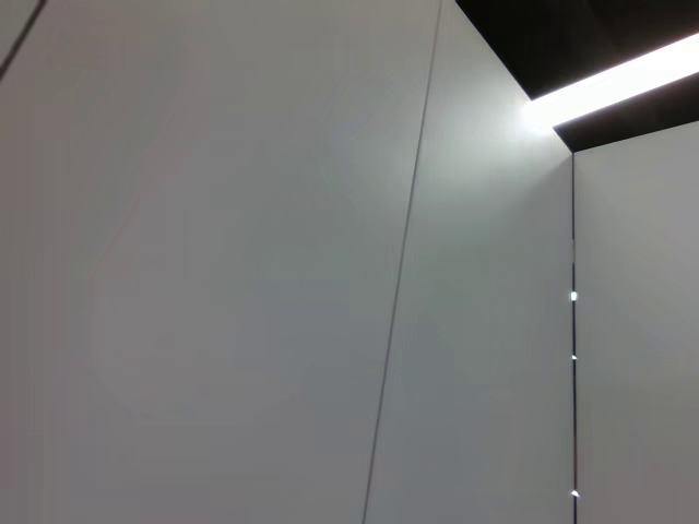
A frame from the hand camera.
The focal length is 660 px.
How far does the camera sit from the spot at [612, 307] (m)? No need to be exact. About 1.10 meters.
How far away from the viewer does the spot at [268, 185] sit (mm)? About 568 millimeters.
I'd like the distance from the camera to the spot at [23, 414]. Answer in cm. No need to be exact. About 38 centimeters.
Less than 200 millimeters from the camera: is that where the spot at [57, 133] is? No.
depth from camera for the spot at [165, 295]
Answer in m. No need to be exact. About 0.47 meters.
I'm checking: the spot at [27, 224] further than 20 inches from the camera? No.
